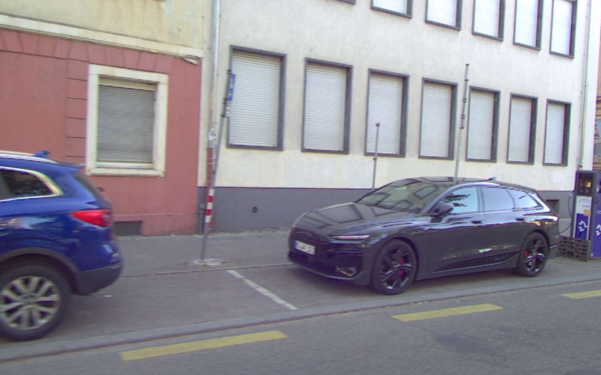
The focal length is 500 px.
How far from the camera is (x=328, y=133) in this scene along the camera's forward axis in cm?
1190

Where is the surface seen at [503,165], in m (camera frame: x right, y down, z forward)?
(6.20, -0.66, 15.13)

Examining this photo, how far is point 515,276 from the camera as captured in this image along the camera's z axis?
775cm

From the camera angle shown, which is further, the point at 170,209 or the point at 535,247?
the point at 170,209

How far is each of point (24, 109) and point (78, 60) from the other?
120 centimetres

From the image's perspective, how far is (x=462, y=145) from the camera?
14.1m

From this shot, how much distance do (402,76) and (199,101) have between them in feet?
18.2

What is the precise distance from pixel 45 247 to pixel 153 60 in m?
5.81

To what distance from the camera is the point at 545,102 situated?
53.3ft

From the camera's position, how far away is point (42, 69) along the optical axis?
846cm

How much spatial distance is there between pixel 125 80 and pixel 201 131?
5.62 ft

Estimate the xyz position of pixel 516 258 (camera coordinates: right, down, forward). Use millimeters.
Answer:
(3464, 1095, 7973)

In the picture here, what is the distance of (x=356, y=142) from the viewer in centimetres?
1214

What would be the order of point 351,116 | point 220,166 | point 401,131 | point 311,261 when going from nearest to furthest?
point 311,261 < point 220,166 < point 351,116 < point 401,131

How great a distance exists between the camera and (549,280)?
7752 mm

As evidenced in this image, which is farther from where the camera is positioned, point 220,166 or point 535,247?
point 220,166

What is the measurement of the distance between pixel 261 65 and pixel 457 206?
525 centimetres

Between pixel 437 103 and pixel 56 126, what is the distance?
957cm

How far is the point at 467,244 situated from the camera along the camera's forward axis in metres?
7.32

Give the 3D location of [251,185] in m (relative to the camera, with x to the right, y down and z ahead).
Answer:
(-1.05, -0.04, 10.79)

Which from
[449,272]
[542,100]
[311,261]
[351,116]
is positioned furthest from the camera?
[542,100]

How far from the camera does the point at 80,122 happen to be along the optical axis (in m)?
8.85

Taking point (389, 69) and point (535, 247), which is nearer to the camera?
point (535, 247)
